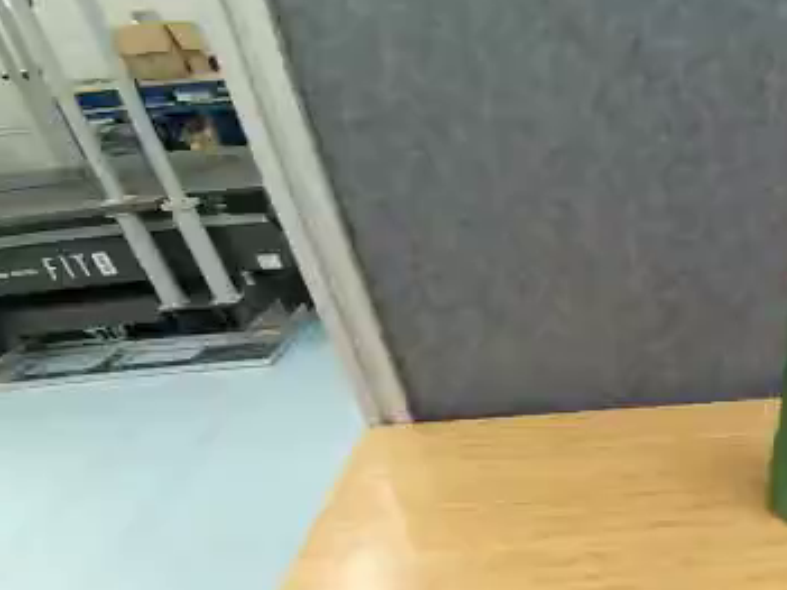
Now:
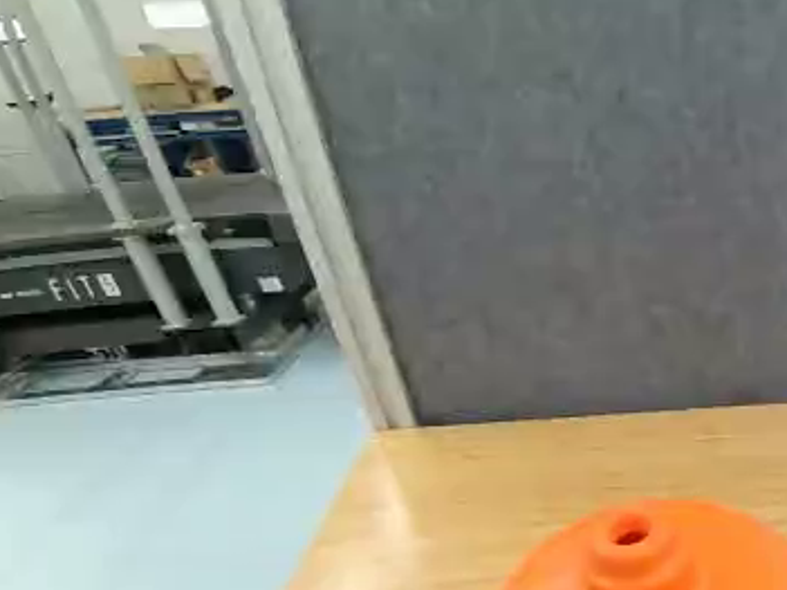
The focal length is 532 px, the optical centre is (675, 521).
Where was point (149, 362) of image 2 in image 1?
[147, 342]
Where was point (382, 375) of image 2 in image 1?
[373, 366]
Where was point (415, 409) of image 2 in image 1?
[411, 402]
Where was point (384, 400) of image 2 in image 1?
[377, 392]
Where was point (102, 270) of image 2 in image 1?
[97, 248]
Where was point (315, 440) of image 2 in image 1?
[316, 424]
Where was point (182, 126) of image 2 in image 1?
[177, 97]
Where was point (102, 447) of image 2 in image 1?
[101, 431]
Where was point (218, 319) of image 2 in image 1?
[216, 298]
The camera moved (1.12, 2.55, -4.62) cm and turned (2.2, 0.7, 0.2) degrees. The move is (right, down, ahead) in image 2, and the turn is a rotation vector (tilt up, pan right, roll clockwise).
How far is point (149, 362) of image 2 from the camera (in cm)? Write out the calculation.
Match in image 1: (147, 342)
Lens distortion: too large to triangulate
Depth ≈ 228.2 cm
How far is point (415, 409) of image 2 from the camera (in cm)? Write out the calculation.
Match in image 1: (411, 402)
Lens distortion: small
With the camera's turn undone = (411, 402) rotated by (-2.2, -0.7, -0.2) degrees = (405, 424)
Parallax in y = 424 - 409 = 15 px
Pixels from centre = 424 - 521 = -97 px
Depth = (focal length * move down - pixels from centre * move ahead) / parallax = (532 * 2.55 - (-97) * (-4.62)) / 15 = (1356.6 - 448.14) / 15 = 908.46 / 15 = 60.6 cm
